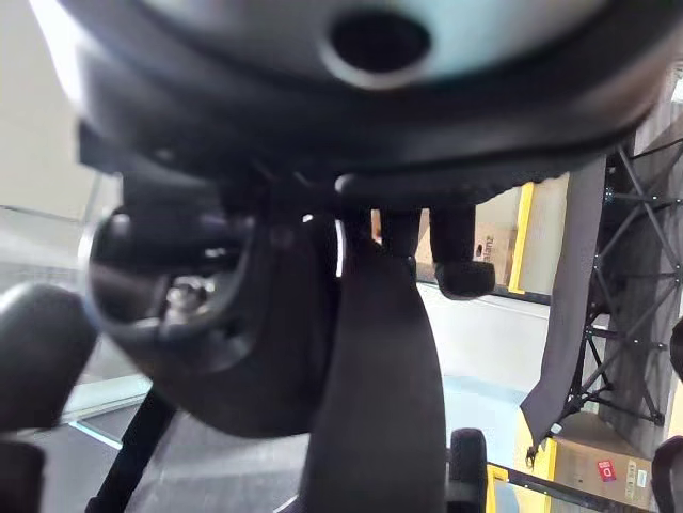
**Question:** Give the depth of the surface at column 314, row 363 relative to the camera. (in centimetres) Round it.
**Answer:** Around 7cm.

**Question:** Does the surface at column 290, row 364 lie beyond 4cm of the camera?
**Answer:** yes

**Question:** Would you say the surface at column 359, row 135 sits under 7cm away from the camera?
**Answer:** yes

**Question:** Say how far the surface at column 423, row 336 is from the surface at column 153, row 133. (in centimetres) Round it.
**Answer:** The distance is about 6cm.

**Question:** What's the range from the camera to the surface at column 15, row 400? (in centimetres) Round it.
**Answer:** Maybe 6cm.

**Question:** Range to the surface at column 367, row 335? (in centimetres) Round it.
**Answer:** Looks like 7cm.

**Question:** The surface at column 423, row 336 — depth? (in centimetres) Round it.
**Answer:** Roughly 7cm from the viewpoint.

